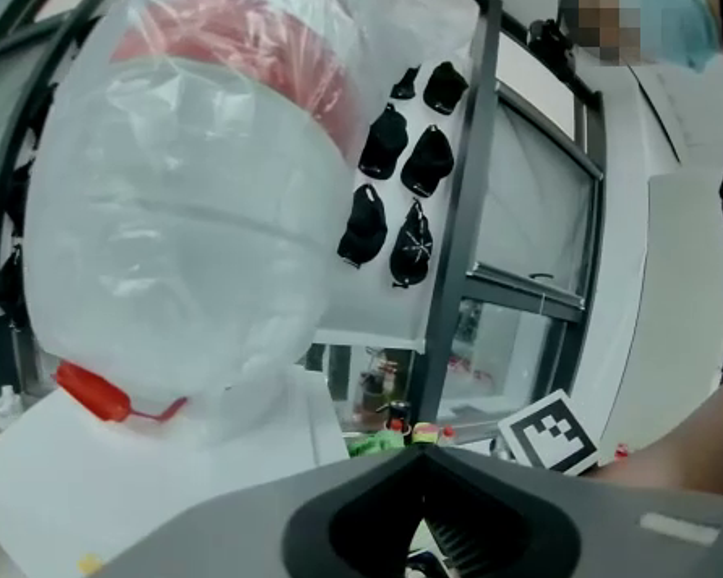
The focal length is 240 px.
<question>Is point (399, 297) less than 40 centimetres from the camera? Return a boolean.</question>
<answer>false</answer>
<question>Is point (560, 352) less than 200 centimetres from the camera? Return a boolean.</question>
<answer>true</answer>
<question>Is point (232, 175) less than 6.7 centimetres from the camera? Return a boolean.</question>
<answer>false</answer>
